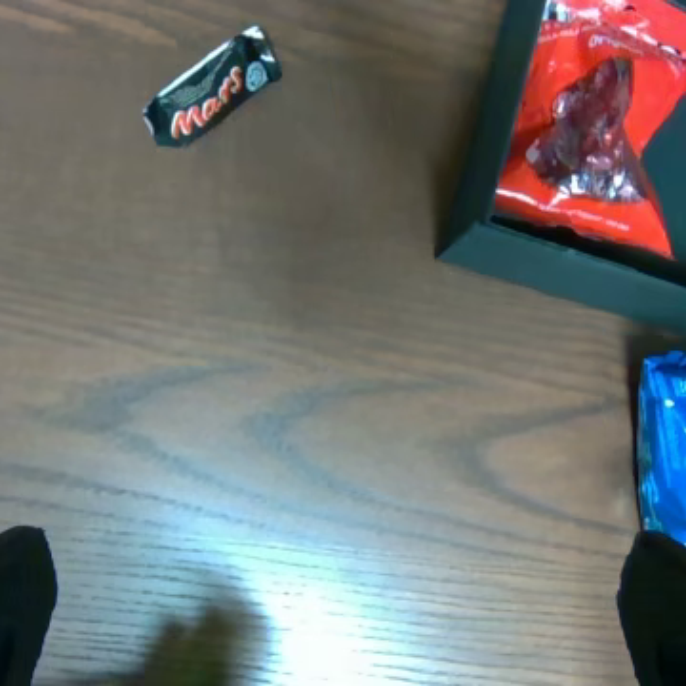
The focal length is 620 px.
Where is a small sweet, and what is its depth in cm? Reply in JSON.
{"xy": [216, 86], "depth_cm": 33.5}
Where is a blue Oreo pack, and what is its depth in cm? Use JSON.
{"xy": [685, 465], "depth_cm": 32.3}
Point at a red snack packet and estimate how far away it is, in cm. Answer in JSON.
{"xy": [622, 58], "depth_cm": 33.0}
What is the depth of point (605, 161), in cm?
32.2
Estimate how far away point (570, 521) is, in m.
0.355
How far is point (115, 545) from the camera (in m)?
0.336
